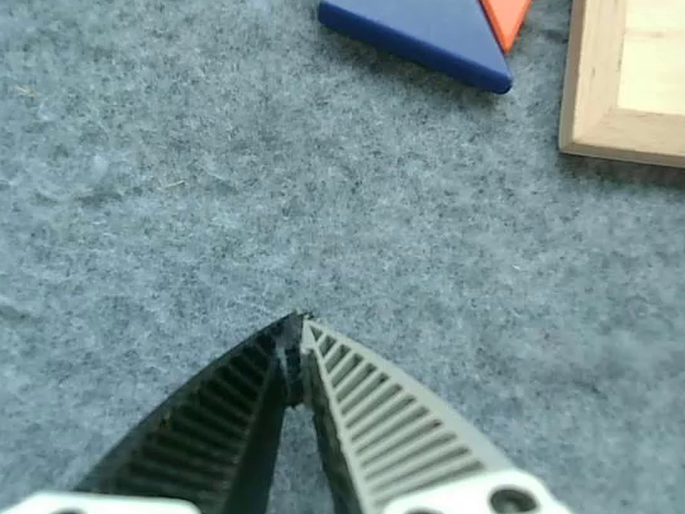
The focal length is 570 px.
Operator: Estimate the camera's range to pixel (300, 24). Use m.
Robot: Estimated at 0.142 m.
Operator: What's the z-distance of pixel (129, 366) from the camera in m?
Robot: The depth is 0.133 m.
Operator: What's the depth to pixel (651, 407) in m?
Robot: Roughly 0.128 m from the viewpoint.
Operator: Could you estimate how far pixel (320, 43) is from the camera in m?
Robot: Roughly 0.141 m.
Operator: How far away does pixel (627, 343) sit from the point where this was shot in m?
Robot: Around 0.133 m.
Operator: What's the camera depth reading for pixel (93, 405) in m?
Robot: Close to 0.132 m.
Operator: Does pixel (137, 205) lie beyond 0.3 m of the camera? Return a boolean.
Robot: False
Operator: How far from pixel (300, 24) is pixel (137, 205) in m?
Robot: Around 0.060 m.
